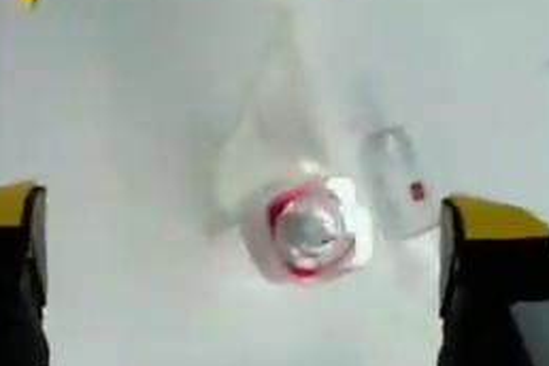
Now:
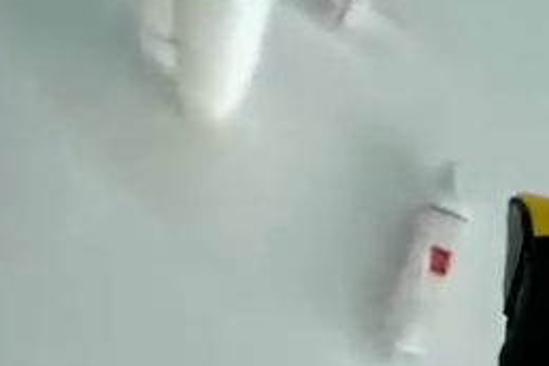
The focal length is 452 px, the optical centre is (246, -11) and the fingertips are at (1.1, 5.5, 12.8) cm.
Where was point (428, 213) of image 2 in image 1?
out of view
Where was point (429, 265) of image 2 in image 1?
out of view
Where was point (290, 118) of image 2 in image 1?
[294, 307]
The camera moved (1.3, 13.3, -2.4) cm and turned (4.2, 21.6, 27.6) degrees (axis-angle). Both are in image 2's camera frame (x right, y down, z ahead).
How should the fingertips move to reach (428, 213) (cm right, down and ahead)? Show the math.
Match in image 1: out of view, so can't triangulate
Estimated depth ≈ 21.0 cm
Right of the camera ≈ 9.9 cm
Down from the camera ≈ 12.2 cm
Offset = (right, down, depth) - fingertips = (9.9, 12.2, 21.0) - (1.1, 5.5, 12.8) = (8.8, 6.7, 8.2) cm
Between the fingers? no
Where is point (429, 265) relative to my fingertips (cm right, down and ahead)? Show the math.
Match in image 1: out of view, so can't triangulate
Estimated depth ≈ 18.5 cm
Right of the camera ≈ 9.3 cm
Down from the camera ≈ 14.0 cm
Offset = (right, down, depth) - fingertips = (9.3, 14.0, 18.5) - (1.1, 5.5, 12.8) = (8.2, 8.5, 5.7) cm
Between the fingers? no
